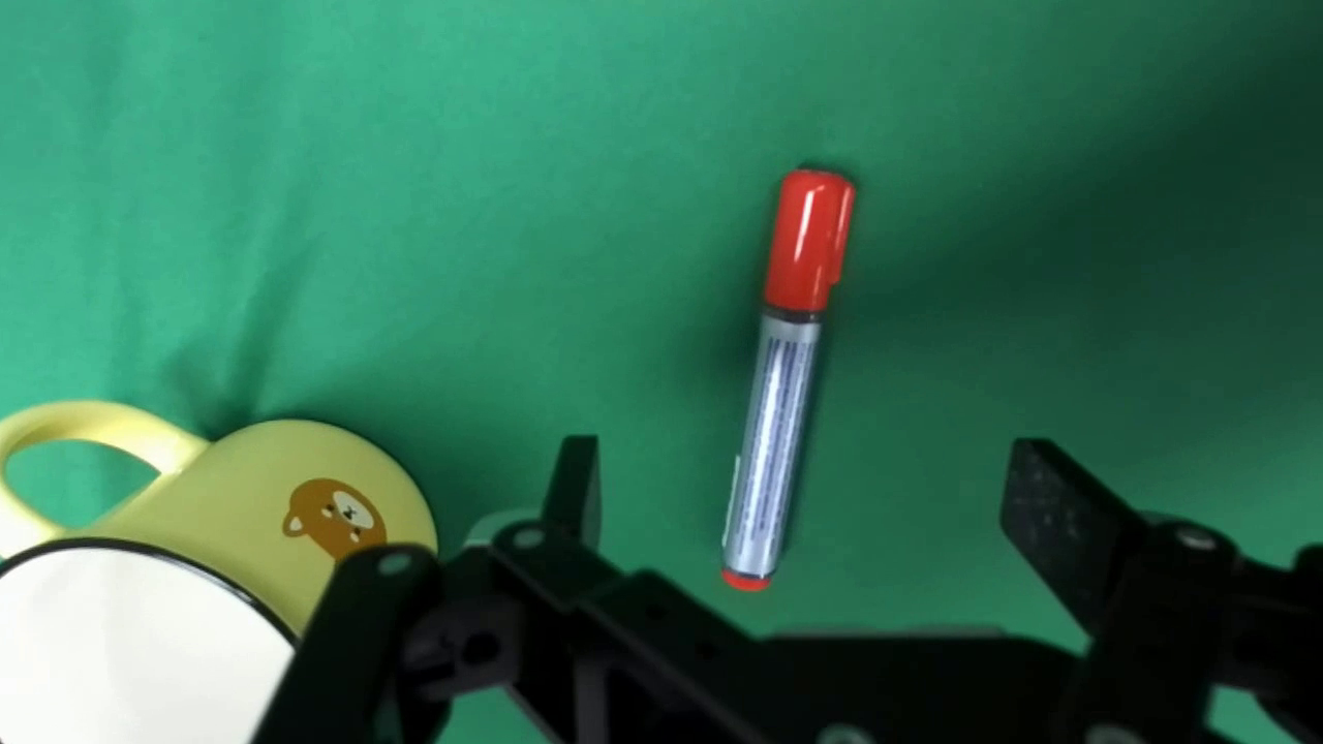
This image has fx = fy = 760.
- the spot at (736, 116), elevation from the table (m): 0.00
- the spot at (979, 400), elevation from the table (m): 0.00
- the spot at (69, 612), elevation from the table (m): 0.08
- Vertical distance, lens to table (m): 0.22
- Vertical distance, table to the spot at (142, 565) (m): 0.08
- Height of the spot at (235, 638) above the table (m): 0.08
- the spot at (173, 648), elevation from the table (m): 0.08
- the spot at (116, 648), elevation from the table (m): 0.08
